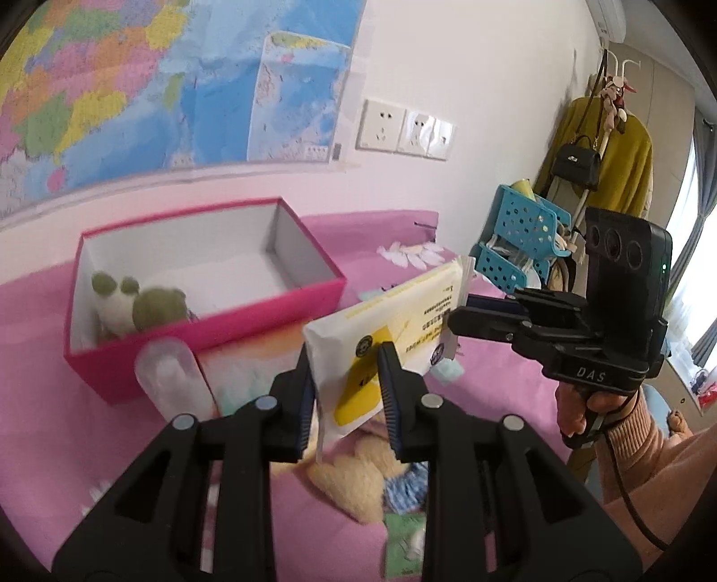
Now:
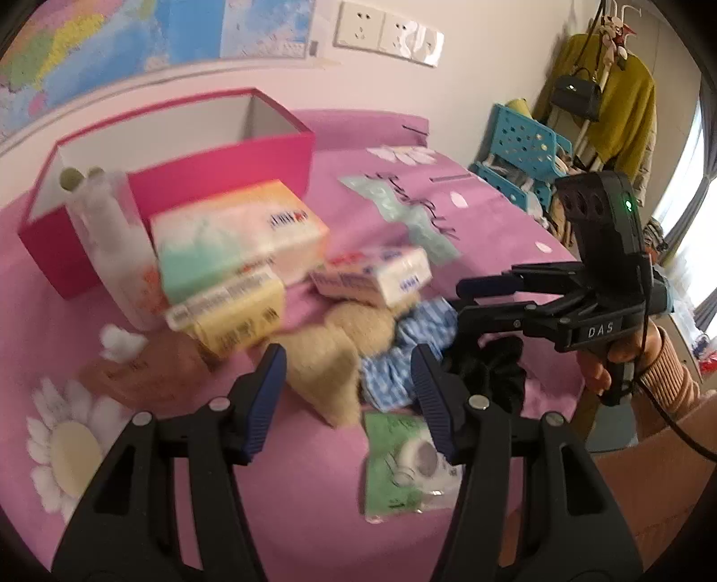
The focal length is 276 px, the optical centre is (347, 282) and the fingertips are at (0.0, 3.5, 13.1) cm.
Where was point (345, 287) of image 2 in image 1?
[372, 423]
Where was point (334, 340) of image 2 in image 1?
[365, 470]
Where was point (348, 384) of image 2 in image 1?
[375, 498]
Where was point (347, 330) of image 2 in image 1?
[376, 463]
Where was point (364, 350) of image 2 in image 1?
[388, 476]
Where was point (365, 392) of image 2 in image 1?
[388, 504]
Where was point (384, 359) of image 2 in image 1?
[401, 480]
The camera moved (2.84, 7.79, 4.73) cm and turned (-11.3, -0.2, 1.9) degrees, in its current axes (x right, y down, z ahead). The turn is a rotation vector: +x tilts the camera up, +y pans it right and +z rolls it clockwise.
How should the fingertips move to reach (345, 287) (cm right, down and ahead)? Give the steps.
Same point in image 1: (372, 423)
Lens distortion: too large to triangulate
Estimated depth ≈ 18.9 cm
Right of the camera = (x - centre x) * depth / focal length = (345 - 347) * 18.9 / 276 = -0.1 cm
Down from the camera = (y - centre y) * depth / focal length = (287 - 282) * 18.9 / 276 = 0.3 cm
From the fingertips = (right, down, depth) - fingertips = (-0.1, 0.3, 18.9) - (0.0, 3.5, 13.1) = (-0.1, -3.2, 5.8) cm
Between the fingers? no
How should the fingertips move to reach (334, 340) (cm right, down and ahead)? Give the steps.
Same point in image 1: (365, 470)
Lens distortion: too large to triangulate
Estimated depth ≈ 15.5 cm
Right of the camera = (x - centre x) * depth / focal length = (334 - 347) * 15.5 / 276 = -0.7 cm
Down from the camera = (y - centre y) * depth / focal length = (340 - 282) * 15.5 / 276 = 3.3 cm
From the fingertips = (right, down, depth) - fingertips = (-0.7, 3.3, 15.5) - (0.0, 3.5, 13.1) = (-0.7, -0.2, 2.4) cm
Between the fingers? no
